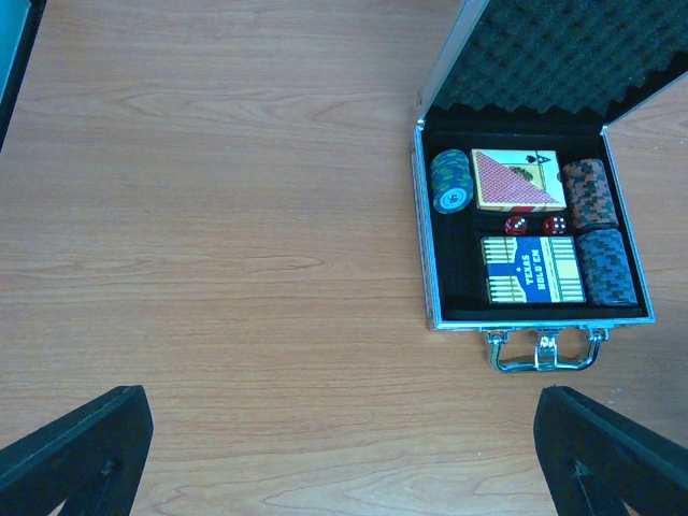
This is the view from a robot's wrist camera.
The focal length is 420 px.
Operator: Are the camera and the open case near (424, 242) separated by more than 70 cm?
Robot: no
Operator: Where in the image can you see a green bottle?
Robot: not found
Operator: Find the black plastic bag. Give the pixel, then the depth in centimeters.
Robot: not in frame
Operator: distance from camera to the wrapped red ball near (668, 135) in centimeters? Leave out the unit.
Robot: not in this picture
